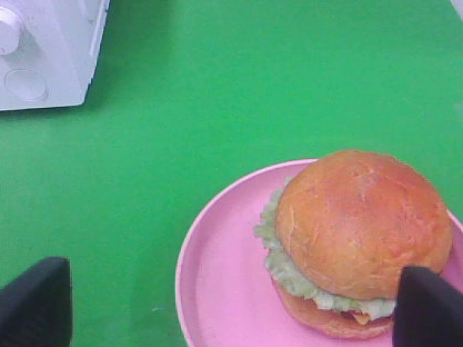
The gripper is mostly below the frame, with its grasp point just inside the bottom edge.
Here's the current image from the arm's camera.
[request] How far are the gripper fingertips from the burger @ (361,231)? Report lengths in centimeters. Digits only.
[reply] 19.6
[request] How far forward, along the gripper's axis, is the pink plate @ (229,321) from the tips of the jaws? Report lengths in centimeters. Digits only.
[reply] 21.8
